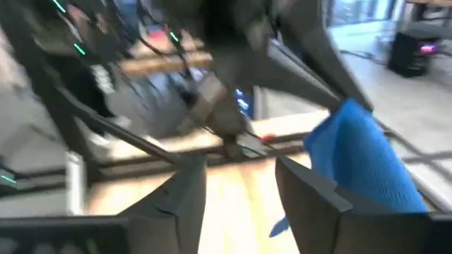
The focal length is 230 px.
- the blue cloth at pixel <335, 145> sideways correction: right 5.0 centimetres
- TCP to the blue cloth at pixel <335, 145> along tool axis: 1.8 centimetres
